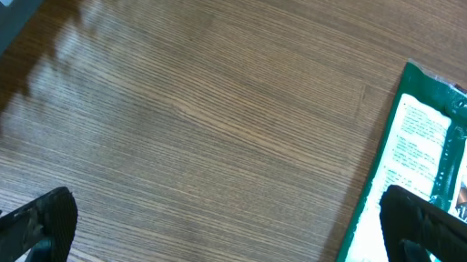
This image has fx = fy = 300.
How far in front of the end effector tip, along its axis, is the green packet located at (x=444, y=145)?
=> roughly 158 millimetres
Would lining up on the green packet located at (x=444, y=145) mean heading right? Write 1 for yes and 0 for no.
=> 1
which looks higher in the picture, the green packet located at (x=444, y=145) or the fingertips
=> the green packet located at (x=444, y=145)
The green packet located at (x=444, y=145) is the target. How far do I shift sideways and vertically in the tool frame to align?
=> 201 millimetres right, 88 millimetres down
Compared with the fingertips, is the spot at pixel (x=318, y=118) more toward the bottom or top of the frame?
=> top
